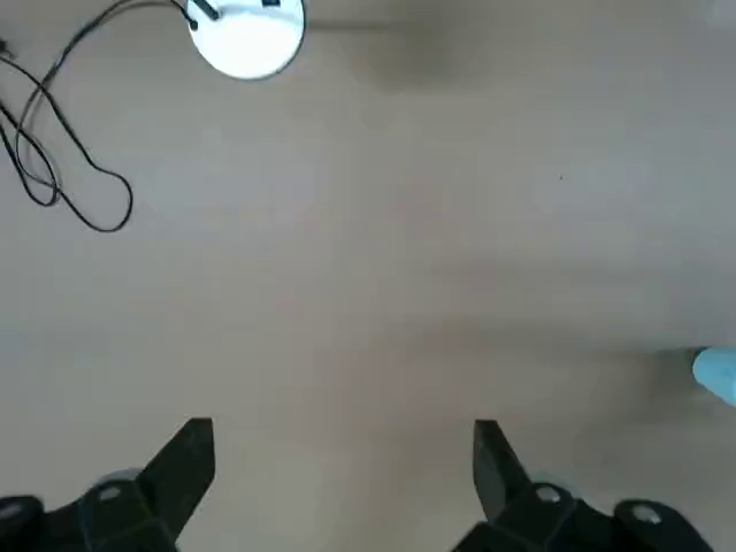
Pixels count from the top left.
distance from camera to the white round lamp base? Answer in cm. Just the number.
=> 53.5
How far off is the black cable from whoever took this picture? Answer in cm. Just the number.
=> 55.6
